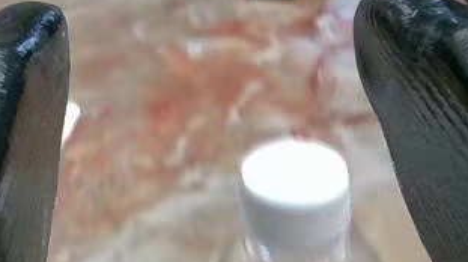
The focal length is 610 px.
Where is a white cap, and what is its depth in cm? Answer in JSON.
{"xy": [297, 201], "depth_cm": 16.1}
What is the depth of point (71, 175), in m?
0.469
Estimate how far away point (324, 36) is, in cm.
62.9
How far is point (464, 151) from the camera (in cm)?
6.6
